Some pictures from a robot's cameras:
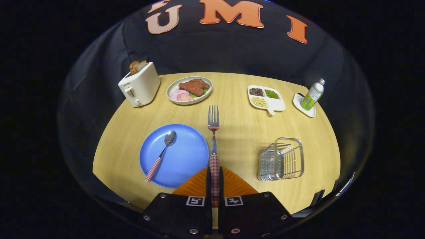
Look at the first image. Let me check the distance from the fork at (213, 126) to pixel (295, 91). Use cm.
56.3 cm
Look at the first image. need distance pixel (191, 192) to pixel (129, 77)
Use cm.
49.5 cm
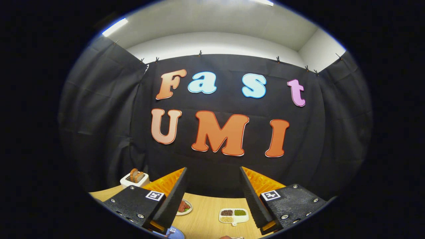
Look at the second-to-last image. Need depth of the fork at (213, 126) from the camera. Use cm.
21.5 cm
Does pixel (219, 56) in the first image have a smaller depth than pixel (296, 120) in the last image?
yes
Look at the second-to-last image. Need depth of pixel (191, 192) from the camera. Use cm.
7.7 cm
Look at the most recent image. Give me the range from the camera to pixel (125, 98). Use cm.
75.7 cm
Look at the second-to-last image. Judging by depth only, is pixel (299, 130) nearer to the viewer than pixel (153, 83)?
yes
